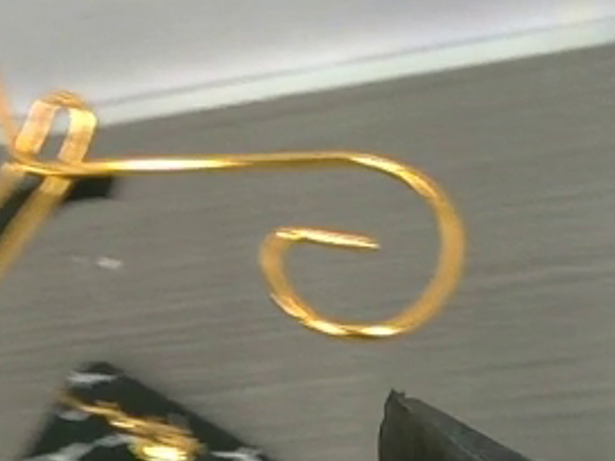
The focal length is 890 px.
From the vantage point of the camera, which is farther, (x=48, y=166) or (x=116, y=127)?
(x=116, y=127)

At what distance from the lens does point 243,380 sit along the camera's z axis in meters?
0.517

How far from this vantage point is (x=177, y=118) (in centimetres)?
60.3

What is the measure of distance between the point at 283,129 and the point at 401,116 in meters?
0.073

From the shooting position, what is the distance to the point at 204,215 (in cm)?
56.8

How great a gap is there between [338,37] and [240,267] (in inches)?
6.56

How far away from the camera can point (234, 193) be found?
1.881 feet

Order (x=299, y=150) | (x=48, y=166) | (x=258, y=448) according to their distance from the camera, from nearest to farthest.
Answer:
(x=48, y=166), (x=258, y=448), (x=299, y=150)

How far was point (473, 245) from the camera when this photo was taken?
544 millimetres

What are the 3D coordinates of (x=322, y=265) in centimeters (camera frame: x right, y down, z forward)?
(0.8, 2.2, 54.6)

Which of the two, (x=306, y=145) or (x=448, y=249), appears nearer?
(x=448, y=249)

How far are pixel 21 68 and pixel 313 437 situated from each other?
1.019ft

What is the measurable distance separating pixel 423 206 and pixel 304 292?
0.291 feet

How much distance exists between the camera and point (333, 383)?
0.513 metres

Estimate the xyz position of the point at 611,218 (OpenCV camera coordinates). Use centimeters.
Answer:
(16.8, -0.5, 54.5)

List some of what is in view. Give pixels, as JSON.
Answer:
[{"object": "rack", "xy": [80, 163]}]

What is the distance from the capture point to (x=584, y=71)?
1.933 feet

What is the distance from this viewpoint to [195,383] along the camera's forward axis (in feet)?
1.704
